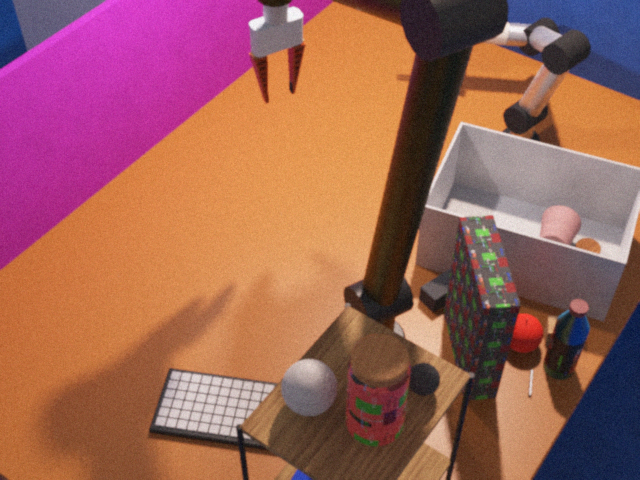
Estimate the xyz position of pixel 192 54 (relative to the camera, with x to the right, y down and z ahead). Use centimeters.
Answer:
(-28.7, -41.8, 203.8)

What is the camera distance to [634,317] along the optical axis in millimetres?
2512

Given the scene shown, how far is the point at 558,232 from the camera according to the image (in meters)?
1.780

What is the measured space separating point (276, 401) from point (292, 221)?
84.2cm

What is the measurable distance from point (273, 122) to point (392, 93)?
0.305m

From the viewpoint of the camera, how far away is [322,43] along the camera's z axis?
7.659 ft

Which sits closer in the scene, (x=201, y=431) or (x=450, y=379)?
(x=450, y=379)

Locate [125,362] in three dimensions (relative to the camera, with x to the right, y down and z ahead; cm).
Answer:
(-35.9, 22.6, 166.9)

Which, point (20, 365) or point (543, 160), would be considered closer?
point (20, 365)

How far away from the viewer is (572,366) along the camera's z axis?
1616 millimetres

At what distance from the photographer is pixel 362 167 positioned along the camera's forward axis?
6.631ft

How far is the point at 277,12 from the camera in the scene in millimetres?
1468

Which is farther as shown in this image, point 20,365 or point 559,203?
point 559,203

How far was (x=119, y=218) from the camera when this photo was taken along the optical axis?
6.285 feet

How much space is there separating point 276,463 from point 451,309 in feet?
1.400

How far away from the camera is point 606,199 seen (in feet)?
6.081

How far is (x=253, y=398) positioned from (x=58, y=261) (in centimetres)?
53.2
